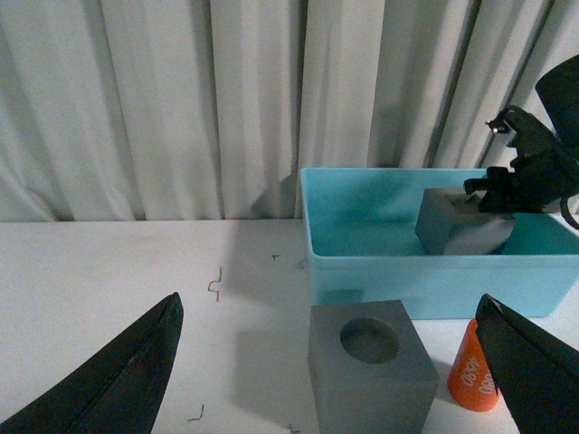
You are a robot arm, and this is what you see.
Question: Compute the displacement from the fingertips to the orange cylinder located at (470, 374) in the end-effector frame. Report lengths in cm. Digits only. Use signs: + is left and down and forward.
Answer: [-15.4, 20.9, 13.2]

Question: how far is the hand from the blue box located at (362, 266) at the finger tips
Report lengths in cm. Digits only.
Answer: 28.4

